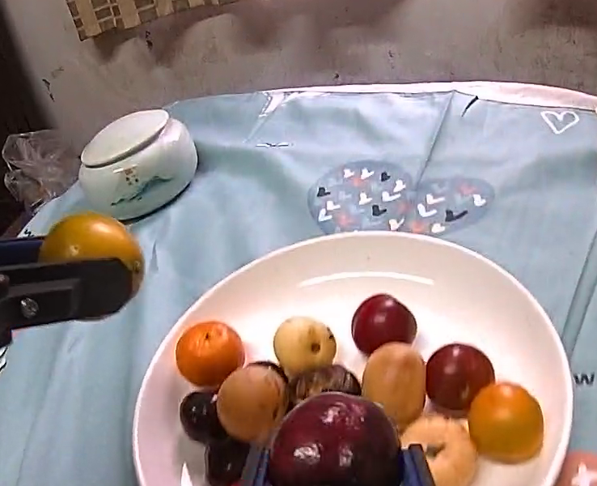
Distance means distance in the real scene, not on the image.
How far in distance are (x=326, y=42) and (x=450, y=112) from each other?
0.660m

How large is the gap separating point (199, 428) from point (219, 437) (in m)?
0.017

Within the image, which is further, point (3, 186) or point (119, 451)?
point (3, 186)

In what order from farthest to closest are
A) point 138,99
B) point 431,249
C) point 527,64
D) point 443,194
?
point 138,99 > point 527,64 > point 443,194 > point 431,249

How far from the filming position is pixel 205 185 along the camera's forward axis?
0.542 metres

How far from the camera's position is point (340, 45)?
3.533 ft

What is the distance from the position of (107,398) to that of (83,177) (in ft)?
0.899

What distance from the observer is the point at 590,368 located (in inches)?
10.22

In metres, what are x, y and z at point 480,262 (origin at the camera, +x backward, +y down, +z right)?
(-0.308, 0.010, 0.118)

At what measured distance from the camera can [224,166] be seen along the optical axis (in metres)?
0.557

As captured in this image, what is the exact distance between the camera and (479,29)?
3.044 ft

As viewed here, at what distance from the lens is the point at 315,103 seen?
0.623 m

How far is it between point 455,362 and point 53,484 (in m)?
0.280

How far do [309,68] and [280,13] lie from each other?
15.4 centimetres

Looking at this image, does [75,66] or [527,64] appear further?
[75,66]

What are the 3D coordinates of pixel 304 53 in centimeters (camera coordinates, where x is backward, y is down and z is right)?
(-112.2, -45.3, 0.7)

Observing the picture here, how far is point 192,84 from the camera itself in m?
1.281

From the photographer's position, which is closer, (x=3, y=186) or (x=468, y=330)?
(x=468, y=330)

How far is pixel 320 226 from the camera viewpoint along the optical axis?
43.0 centimetres

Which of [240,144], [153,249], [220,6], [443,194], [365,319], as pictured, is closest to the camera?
[365,319]

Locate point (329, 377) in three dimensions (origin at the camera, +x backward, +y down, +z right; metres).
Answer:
(-0.266, 0.074, 0.017)

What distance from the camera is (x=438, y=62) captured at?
1018mm

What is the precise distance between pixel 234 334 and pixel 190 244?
17.0cm
